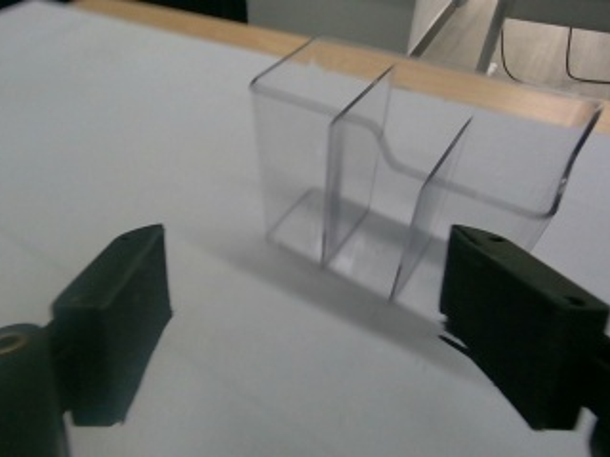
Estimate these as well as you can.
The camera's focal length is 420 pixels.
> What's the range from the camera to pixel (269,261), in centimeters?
24.2 centimeters
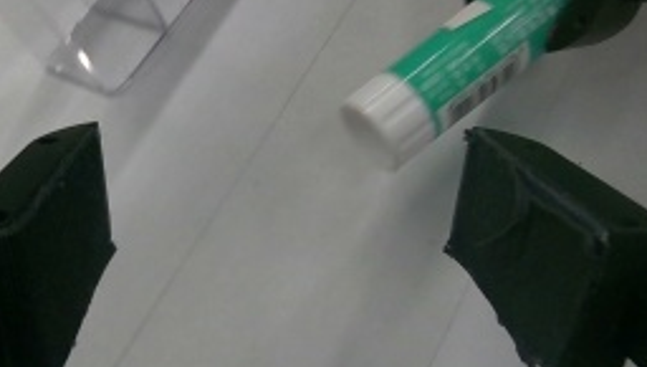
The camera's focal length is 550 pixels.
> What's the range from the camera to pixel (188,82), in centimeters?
24.2 centimeters
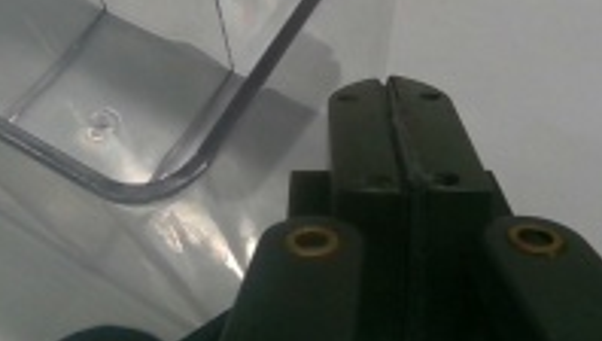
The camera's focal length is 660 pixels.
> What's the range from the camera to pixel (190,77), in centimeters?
18.0 centimeters
